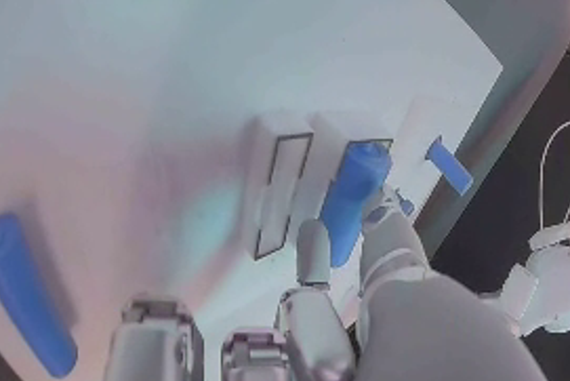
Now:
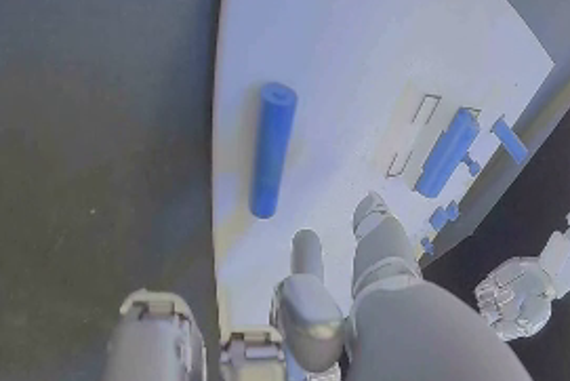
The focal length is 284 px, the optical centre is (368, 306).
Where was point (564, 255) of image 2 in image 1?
[528, 292]
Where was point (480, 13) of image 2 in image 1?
[367, 0]
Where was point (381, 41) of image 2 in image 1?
[166, 86]
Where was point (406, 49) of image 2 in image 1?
[226, 82]
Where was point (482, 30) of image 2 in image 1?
[378, 27]
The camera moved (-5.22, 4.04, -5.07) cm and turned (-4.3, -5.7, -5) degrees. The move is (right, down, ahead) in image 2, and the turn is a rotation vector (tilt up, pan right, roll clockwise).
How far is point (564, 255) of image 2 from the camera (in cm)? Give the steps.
Match in image 1: (528, 292)
Lens distortion: too large to triangulate
Depth by eye ~ 34.1 cm
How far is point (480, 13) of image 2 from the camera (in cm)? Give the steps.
Match in image 1: (367, 0)
Lens distortion: too large to triangulate
Depth by eye ~ 13.2 cm
